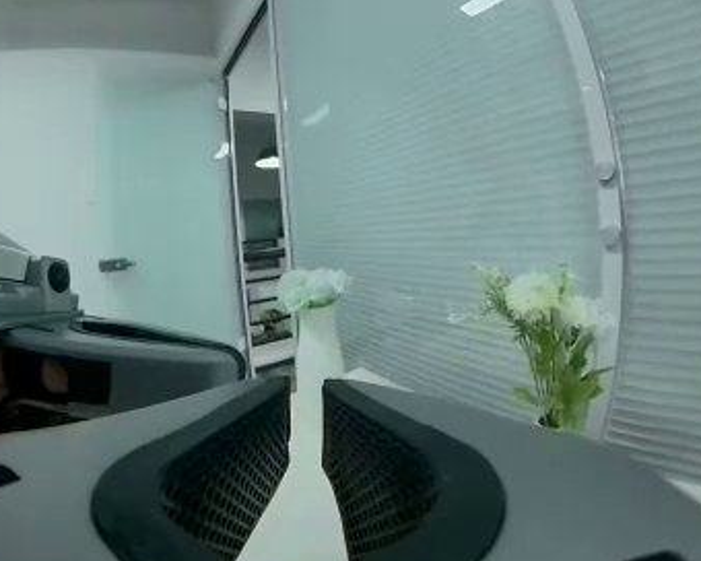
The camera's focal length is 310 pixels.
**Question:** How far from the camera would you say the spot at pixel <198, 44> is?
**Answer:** 1.68 m.

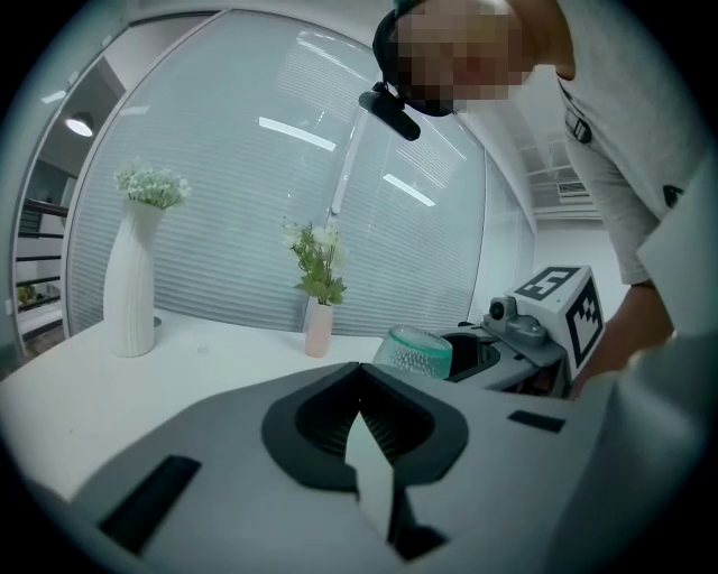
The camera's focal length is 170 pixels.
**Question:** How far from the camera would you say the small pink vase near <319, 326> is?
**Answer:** 0.37 m.

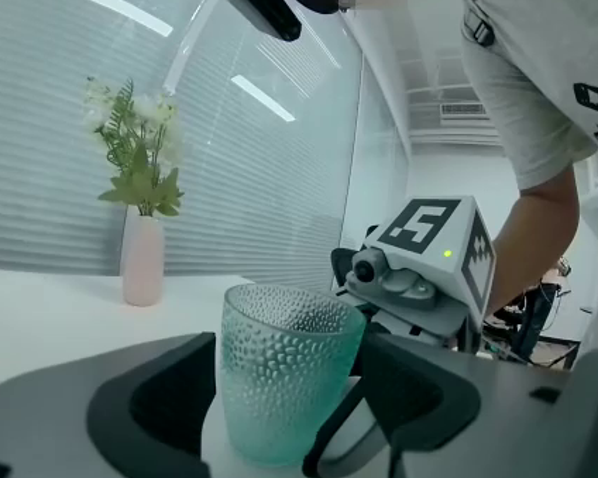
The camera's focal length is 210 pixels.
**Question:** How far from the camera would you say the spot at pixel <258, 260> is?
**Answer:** 0.75 m.

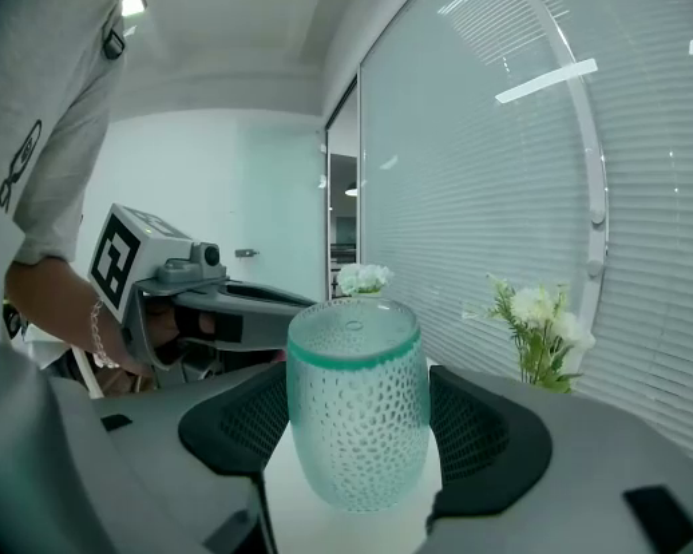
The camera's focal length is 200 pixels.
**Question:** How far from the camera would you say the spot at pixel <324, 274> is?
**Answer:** 2.07 m.

